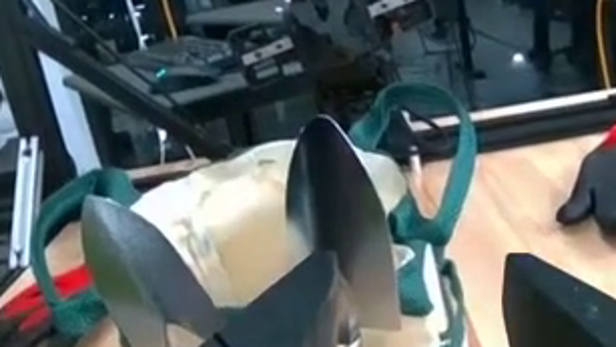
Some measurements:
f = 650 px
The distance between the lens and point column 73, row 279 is 59.9 cm.
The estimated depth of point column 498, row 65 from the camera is 354.6 cm.
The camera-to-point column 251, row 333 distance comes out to 7.6 cm.
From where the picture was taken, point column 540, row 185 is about 65.0 cm away.
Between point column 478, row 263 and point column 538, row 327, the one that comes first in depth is point column 538, row 327.
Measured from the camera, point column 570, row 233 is 54.0 cm away.
